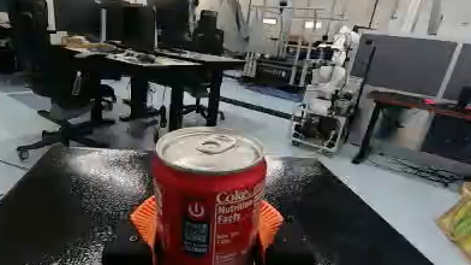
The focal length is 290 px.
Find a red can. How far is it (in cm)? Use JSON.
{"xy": [208, 168], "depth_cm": 13.3}
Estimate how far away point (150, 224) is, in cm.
16.1
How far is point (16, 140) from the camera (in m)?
2.365
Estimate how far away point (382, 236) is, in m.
0.341
